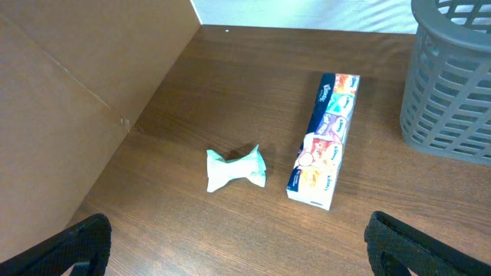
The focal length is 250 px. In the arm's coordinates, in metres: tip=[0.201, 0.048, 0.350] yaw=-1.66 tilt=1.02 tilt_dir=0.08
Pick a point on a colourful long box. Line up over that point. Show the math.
Colourful long box: pixel (311, 186)
Spot straight below the gripper: (301, 273)
Gap right in the picture ≈ 0.030 m
Gap up in the picture ≈ 0.123 m
Picture right, in the arm's axes = (cos(yaw), sin(yaw)) = (cos(-1.66), sin(-1.66)) = (-0.089, -0.996)
Picture up, in the arm's axes = (-sin(yaw), cos(yaw)) = (0.996, -0.089)
Move = gap right * picture right + gap up * picture up = 0.030 * (-0.089, -0.996) + 0.123 * (0.996, -0.089) = (0.120, -0.041) m
New position = tip + move = (0.201, 0.048) + (0.120, -0.041) = (0.321, 0.007) m
Distance to move = sqrt(0.120^2 + (-0.041)^2) = 0.127 m
Lined up already (within 0.02 m)? 0.127 >= 0.02, so no
